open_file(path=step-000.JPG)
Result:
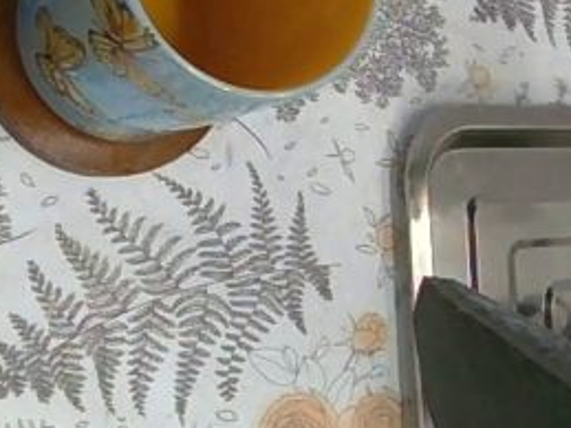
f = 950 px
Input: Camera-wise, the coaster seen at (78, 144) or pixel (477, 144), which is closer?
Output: coaster seen at (78, 144)
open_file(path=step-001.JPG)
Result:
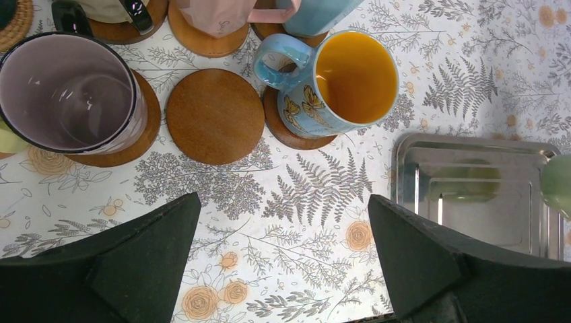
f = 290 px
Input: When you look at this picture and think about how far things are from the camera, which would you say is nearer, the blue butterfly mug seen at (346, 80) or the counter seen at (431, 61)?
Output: blue butterfly mug
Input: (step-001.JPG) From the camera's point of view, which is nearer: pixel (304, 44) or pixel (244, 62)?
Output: pixel (304, 44)
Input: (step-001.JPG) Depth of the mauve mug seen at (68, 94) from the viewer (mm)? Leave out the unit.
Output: 277
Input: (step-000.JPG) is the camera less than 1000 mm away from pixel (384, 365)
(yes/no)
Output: Yes
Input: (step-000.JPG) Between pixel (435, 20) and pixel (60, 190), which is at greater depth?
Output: pixel (435, 20)
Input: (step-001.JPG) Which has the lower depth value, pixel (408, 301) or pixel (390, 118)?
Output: pixel (408, 301)
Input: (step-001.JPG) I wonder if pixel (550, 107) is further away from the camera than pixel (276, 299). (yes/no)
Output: Yes
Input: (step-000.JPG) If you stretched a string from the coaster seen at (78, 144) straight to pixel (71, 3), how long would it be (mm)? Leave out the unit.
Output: 89
